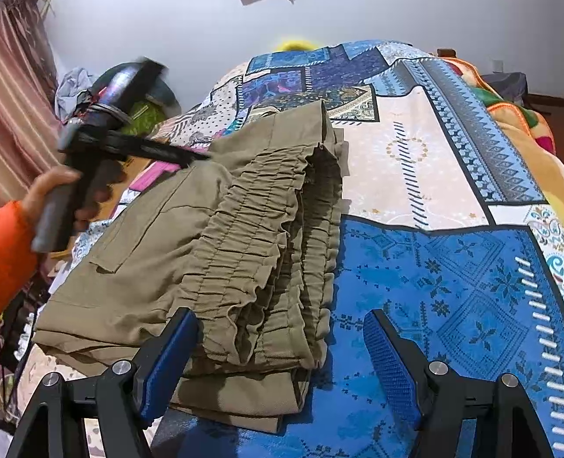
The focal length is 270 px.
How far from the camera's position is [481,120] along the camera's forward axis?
268mm

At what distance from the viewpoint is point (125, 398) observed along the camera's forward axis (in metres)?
0.053

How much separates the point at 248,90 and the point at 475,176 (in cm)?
62.3

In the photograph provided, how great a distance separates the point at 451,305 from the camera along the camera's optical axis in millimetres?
141

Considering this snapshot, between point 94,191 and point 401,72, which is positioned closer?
point 94,191

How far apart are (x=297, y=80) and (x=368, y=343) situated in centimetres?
67.6

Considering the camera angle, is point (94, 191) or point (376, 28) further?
point (376, 28)

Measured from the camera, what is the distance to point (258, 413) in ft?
0.300

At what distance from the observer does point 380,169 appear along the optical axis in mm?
275

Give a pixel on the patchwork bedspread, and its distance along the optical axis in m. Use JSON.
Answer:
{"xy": [462, 284], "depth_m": 0.150}

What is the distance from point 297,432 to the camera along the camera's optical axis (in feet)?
0.305

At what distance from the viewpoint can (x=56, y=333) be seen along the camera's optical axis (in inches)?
5.07

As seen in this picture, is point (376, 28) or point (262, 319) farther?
point (376, 28)

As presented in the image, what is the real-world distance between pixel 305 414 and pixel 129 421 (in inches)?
3.20

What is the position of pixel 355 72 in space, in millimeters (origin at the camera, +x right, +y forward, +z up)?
(163, 517, 354)

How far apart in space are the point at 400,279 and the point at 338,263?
0.043 meters

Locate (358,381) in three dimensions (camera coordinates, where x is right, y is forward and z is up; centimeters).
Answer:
(3.7, 11.2, -7.3)

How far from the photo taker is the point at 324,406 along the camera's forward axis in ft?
0.337
